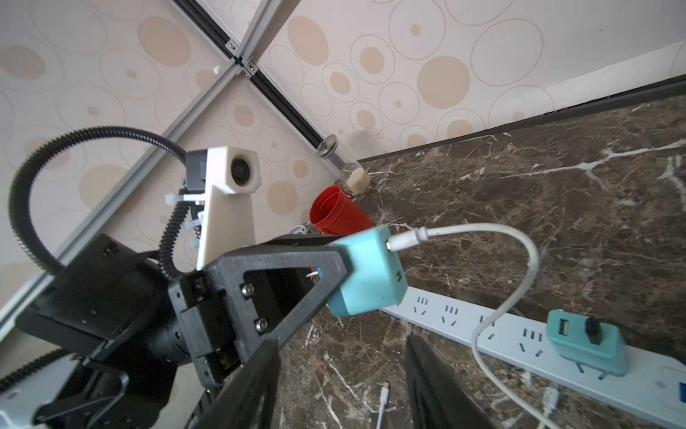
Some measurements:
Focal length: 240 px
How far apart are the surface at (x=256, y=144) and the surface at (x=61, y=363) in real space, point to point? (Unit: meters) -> It's about 0.612 m.
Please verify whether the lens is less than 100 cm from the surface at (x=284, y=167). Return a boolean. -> true
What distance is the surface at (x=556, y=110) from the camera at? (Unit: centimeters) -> I'd say 41.4 cm.
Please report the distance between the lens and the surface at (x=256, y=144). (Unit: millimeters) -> Estimated at 724 mm.
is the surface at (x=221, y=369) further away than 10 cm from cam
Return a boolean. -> true
